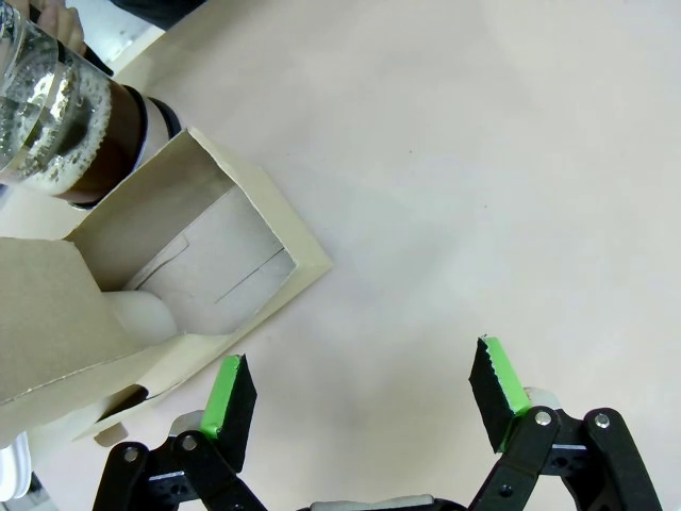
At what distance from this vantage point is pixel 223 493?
0.238ft

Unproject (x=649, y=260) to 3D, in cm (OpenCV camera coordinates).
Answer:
(21.9, -0.1, 21.1)

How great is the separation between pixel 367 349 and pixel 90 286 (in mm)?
164

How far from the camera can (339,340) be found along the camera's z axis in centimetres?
24.0

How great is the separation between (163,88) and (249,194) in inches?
7.46

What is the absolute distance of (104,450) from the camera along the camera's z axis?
0.262 meters

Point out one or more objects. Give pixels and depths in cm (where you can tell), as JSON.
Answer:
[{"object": "brown cardboard carrier", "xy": [160, 287], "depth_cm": 26.0}, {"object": "glass jug", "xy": [48, 105]}, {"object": "dark drink", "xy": [121, 121], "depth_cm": 20.1}]

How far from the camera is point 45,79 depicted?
0.140 m

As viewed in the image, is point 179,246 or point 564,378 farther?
point 179,246

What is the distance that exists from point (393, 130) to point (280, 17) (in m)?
0.134

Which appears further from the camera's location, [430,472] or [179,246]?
[179,246]

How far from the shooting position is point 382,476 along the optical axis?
0.231 meters

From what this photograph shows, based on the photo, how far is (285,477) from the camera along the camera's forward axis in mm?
240

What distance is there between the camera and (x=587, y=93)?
0.223 metres

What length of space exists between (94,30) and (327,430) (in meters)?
2.040

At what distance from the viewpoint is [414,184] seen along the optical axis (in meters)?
0.238

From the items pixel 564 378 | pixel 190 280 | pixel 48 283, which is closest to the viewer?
pixel 48 283

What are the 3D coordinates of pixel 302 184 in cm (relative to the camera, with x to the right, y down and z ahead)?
(-2.5, -5.0, 24.9)
